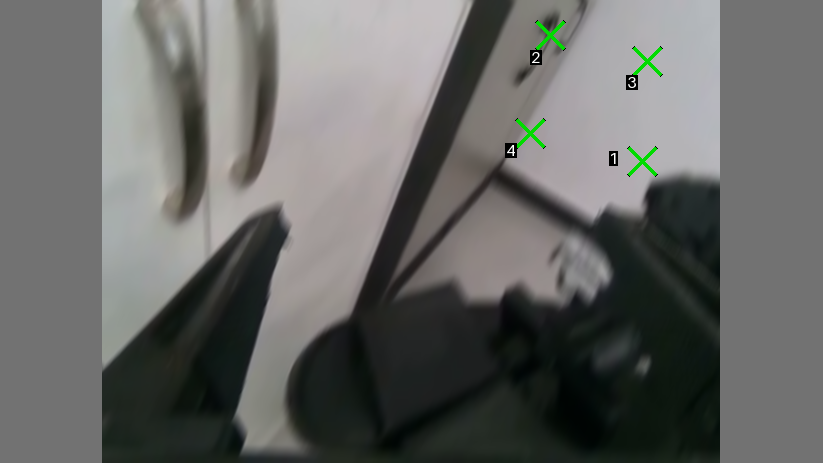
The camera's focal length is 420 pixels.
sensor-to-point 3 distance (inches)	34.0
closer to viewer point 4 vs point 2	point 2
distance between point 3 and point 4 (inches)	11.4
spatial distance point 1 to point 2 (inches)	18.1
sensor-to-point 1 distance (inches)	38.3
